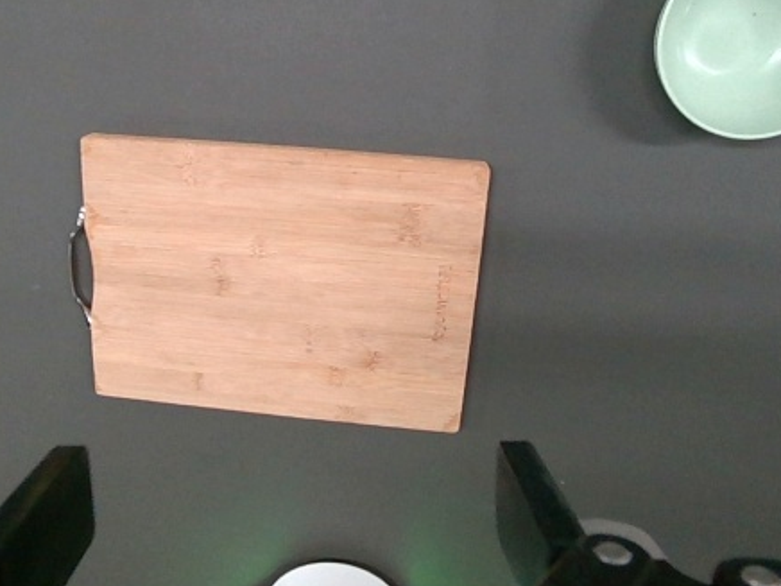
(1) Check whether the board at (282, 282) sits less than 70 cm away from the jaw tips.
Solution: Yes.
